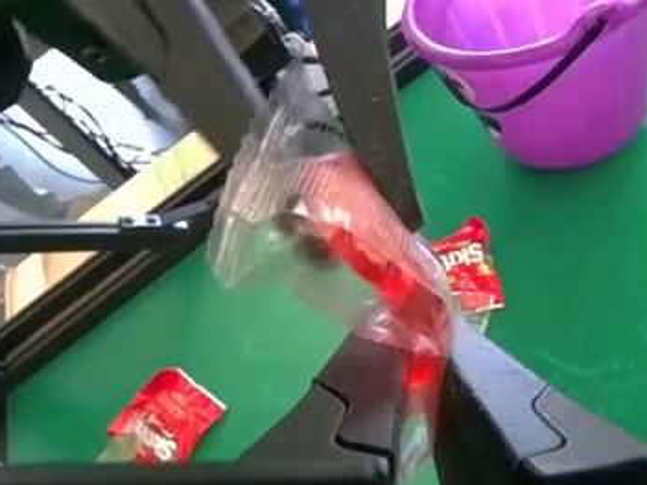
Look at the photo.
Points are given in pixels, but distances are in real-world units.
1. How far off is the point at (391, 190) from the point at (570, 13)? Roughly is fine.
42 centimeters
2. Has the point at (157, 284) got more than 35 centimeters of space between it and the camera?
yes
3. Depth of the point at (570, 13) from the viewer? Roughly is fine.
43 centimeters
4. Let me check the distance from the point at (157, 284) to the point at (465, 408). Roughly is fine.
52 centimeters
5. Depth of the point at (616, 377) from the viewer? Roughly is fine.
32 centimeters
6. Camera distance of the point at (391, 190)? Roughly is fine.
9 centimeters
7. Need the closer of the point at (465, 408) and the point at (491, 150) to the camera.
the point at (465, 408)
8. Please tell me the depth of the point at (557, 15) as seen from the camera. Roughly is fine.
44 centimeters
